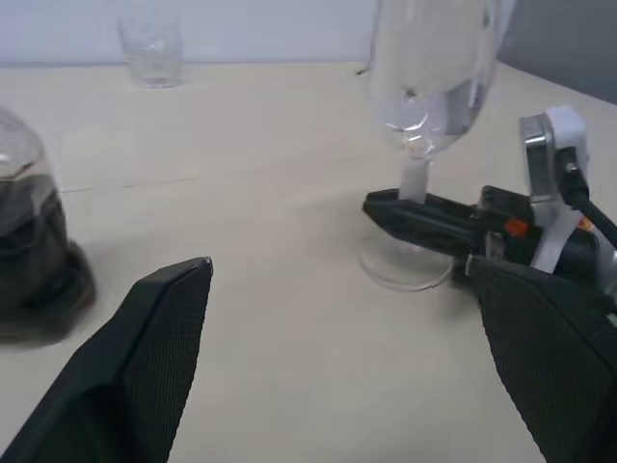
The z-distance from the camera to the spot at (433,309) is 267 millimeters.
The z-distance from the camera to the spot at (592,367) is 61 millimeters.
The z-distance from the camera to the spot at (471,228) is 251 millimeters.
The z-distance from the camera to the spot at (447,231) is 257 millimeters.
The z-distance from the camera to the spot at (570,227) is 203 millimeters.
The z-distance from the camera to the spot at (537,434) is 75 millimeters.
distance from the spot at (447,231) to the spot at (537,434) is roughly 193 millimeters
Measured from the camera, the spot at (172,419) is 74 millimeters away.
